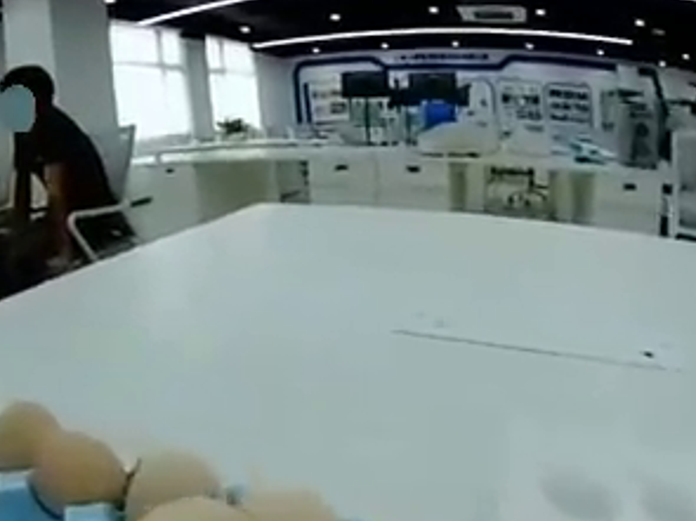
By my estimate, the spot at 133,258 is 2.2 feet from the camera.
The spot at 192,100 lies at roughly 18.6 feet from the camera.
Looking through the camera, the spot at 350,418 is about 1.0 feet away.
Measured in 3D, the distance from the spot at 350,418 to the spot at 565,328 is 0.8 feet.
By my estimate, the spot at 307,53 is 19.8 feet from the camera.
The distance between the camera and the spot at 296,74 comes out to 19.9 feet.
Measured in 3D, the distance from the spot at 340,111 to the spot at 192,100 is 5.9 feet.
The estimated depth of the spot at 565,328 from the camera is 1.4 feet.
